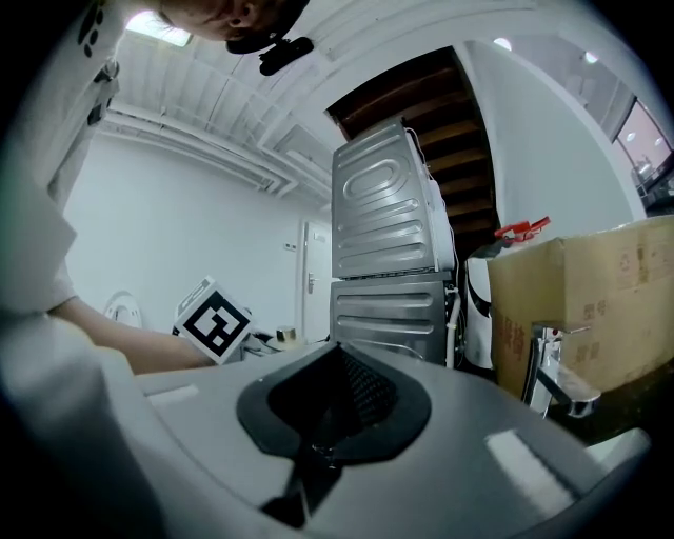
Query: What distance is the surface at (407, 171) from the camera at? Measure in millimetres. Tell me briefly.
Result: Its depth is about 592 millimetres.
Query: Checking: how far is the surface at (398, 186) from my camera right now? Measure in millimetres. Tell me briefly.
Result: It's roughly 609 millimetres from the lens.
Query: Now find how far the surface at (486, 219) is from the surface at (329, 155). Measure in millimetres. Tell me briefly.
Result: Close to 2055 millimetres.
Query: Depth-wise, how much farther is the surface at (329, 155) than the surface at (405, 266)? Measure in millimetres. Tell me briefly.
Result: Depth difference is 1196 millimetres.
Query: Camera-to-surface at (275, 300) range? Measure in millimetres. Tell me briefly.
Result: 1971 millimetres or so.
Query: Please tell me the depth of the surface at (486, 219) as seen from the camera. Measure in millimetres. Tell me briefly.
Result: About 1451 millimetres.
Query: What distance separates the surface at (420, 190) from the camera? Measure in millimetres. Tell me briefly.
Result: I'd say 554 millimetres.
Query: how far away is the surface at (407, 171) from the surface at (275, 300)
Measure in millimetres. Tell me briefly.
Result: Just about 1995 millimetres.
